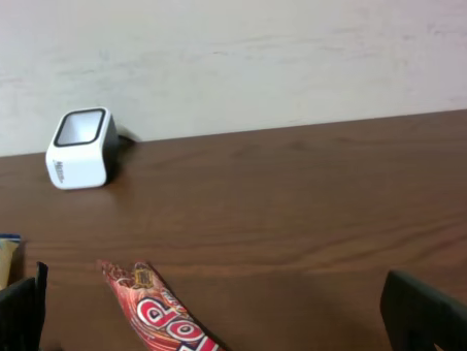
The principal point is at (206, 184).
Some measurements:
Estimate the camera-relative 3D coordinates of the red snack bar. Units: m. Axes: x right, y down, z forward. (-0.025, 0.105, 0.259)
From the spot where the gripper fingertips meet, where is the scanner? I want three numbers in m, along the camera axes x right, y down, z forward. (-0.177, -0.086, 0.376)
